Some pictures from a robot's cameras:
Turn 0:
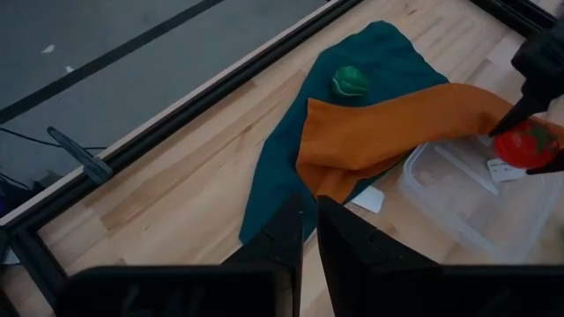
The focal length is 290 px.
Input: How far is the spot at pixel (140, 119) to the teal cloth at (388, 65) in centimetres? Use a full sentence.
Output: From the spot at pixel (140, 119) to the teal cloth at (388, 65) it is 119.7 centimetres.
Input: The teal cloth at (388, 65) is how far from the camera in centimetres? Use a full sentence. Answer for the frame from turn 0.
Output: Relative to the camera, the teal cloth at (388, 65) sits at a depth of 50.2 centimetres.
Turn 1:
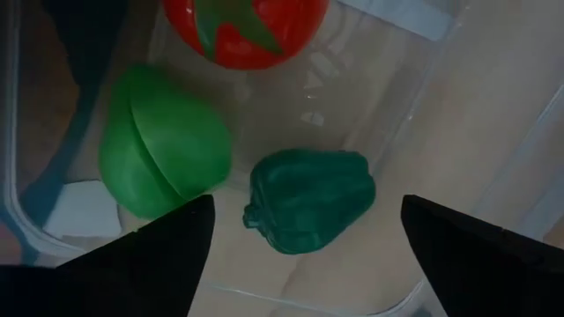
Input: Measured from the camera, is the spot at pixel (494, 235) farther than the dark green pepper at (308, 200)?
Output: No
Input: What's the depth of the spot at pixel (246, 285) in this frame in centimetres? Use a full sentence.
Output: The camera sees the spot at pixel (246, 285) at a depth of 18.4 centimetres.
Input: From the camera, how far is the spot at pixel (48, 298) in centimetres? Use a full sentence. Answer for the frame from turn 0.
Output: In camera coordinates, the spot at pixel (48, 298) has a depth of 30.5 centimetres.
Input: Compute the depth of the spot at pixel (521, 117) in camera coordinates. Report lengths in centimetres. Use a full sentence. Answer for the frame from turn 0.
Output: The camera is separated from the spot at pixel (521, 117) by 29.0 centimetres.
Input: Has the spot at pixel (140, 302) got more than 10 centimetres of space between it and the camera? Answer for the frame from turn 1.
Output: No
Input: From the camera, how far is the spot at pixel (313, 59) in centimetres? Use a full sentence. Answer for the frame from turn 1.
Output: The estimated depth of the spot at pixel (313, 59) from the camera is 13.3 centimetres.
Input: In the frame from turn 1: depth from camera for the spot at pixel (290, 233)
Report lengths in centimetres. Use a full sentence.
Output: The scene depth at the spot at pixel (290, 233) is 11.8 centimetres.
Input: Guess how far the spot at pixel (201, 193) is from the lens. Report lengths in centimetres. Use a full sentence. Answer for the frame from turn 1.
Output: The picture puts the spot at pixel (201, 193) at a depth of 10.7 centimetres.
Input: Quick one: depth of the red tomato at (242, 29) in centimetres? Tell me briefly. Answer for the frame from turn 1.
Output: The depth of the red tomato at (242, 29) is 8.2 centimetres.
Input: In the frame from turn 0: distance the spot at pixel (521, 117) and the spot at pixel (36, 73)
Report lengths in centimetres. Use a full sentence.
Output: distance from the spot at pixel (521, 117) to the spot at pixel (36, 73) is roughly 185.4 centimetres
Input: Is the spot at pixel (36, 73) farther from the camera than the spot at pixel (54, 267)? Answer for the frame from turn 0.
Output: Yes
